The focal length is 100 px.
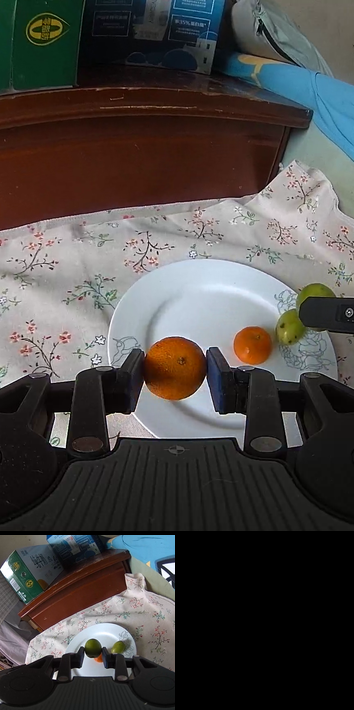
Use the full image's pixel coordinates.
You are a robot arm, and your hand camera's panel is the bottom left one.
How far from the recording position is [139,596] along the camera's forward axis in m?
0.310

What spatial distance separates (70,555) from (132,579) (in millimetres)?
376

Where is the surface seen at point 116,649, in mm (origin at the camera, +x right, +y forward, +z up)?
(65, 212, -59)

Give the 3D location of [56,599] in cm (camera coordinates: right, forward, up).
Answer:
(-11.3, 34.9, 8.6)

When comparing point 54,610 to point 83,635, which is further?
point 54,610

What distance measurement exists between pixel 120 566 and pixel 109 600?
0.445 feet

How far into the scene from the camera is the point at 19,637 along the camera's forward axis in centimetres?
52.4

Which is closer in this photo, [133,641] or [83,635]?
[133,641]

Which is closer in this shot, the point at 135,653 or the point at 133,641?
the point at 135,653

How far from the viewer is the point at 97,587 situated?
0.338 meters

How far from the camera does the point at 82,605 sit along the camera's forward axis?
385mm

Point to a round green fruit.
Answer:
(93, 648)

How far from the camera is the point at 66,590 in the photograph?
33.3 centimetres

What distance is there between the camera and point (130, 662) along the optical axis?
0.083 meters

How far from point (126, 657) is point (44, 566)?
43.4 cm

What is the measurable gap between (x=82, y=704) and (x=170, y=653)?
21.8cm

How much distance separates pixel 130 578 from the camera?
10.06 inches

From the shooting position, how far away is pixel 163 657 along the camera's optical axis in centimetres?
15.9

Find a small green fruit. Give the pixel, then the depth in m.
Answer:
(117, 648), 0.211 m
